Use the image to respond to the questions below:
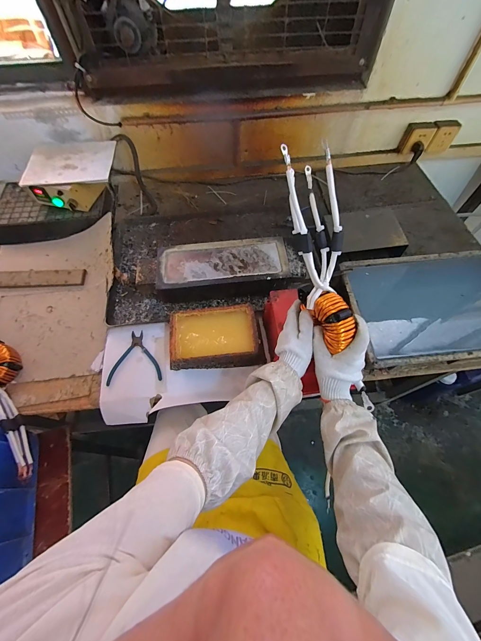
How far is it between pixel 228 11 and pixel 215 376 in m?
0.93

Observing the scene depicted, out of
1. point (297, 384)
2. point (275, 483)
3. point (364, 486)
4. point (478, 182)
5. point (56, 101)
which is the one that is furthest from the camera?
point (478, 182)

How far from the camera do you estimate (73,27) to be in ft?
2.20

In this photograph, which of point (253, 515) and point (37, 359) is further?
point (37, 359)

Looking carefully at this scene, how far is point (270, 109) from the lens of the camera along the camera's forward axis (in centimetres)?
86.3

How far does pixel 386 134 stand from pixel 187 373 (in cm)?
107.4

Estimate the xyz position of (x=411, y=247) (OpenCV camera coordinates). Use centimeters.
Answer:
(53.0, -22.6, 84.0)

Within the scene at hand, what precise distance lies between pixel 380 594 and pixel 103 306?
0.75 m

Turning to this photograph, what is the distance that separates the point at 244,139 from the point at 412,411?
1.41 m

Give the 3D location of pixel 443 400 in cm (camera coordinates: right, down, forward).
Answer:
(101.8, 40.0, 135.8)

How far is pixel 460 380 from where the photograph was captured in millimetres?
1086

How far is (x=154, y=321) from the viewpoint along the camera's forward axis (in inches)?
27.93

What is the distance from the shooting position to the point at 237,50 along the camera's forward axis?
2.441ft

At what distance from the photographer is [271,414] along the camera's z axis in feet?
1.45

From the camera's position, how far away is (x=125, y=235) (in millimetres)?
859

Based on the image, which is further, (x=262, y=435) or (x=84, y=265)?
(x=84, y=265)

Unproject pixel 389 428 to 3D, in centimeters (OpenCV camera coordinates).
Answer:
(72.8, 52.8, 132.0)

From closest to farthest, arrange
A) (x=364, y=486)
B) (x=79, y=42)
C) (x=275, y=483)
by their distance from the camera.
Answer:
(x=364, y=486) < (x=275, y=483) < (x=79, y=42)

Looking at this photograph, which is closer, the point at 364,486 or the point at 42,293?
the point at 364,486

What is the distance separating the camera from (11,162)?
0.94 m

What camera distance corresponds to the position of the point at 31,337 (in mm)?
724

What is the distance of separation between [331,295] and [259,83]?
74.5cm

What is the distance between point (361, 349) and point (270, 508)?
0.34 metres
